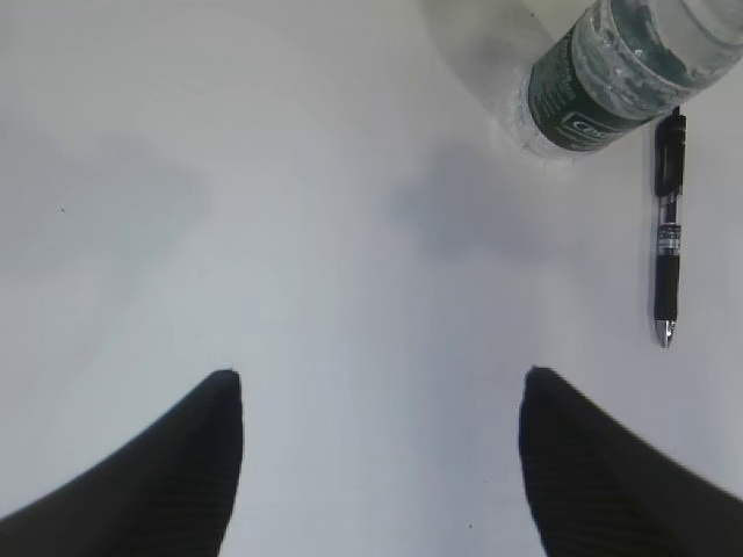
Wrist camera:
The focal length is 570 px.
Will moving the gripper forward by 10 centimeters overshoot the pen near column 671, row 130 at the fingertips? No
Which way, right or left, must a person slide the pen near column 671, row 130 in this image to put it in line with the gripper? Left
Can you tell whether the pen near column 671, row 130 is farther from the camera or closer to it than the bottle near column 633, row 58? Farther
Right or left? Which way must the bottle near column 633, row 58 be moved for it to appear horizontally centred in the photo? Left
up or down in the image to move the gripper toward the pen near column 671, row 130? Up
